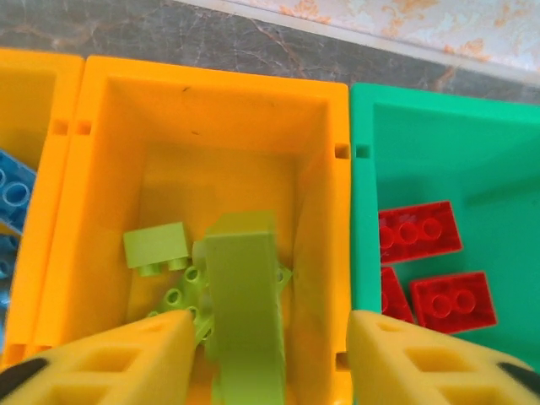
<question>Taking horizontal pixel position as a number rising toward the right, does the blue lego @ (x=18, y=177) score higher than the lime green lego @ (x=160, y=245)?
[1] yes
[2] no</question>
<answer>[2]</answer>
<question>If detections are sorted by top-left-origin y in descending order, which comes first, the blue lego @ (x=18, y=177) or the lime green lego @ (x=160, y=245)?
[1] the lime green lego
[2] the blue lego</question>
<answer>[1]</answer>
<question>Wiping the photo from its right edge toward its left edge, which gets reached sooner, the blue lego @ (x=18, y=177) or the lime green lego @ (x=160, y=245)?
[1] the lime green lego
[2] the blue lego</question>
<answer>[1]</answer>
